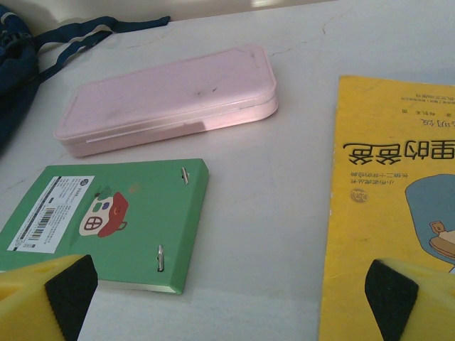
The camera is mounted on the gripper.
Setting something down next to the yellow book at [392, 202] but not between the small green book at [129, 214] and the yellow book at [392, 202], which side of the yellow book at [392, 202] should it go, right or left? right
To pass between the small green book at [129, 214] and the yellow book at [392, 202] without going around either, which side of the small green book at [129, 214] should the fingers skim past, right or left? right
